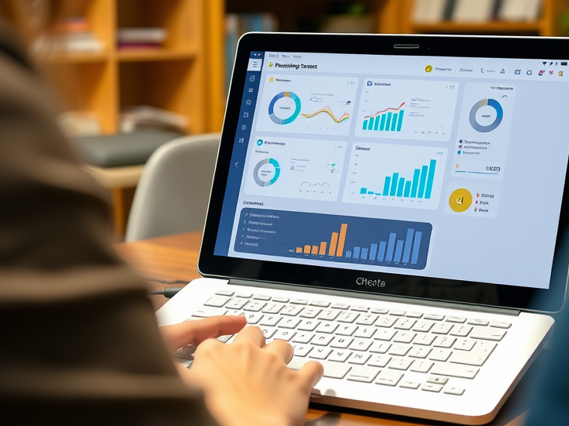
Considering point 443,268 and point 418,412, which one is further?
point 443,268

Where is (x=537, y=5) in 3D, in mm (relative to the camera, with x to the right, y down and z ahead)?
(1073, -884, 3943)

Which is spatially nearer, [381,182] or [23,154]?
[23,154]

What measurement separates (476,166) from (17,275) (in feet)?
2.23

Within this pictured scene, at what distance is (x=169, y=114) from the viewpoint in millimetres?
4079

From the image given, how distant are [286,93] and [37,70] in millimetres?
680

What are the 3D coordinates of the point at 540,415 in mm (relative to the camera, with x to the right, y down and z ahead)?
(93, 74, 339)

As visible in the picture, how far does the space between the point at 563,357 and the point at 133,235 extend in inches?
57.6

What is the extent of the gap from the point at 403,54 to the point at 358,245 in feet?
0.74

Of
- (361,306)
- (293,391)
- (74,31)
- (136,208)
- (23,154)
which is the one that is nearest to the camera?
(23,154)

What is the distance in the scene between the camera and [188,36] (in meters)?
3.93

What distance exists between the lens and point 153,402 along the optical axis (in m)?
0.45

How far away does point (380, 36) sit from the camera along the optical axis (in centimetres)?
108

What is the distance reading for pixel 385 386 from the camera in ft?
2.72

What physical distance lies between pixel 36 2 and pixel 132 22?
3.64 m

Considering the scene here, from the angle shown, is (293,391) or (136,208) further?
(136,208)

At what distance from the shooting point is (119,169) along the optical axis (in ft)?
11.2

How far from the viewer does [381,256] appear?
1.03 meters

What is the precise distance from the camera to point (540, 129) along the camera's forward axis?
99 cm

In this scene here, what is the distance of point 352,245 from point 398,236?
54mm

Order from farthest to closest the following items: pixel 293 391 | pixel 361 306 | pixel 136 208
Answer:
pixel 136 208 > pixel 361 306 > pixel 293 391

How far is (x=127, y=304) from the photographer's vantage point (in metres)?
0.45

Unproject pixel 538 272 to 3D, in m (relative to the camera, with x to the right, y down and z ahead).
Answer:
(0.26, 0.06, 0.96)
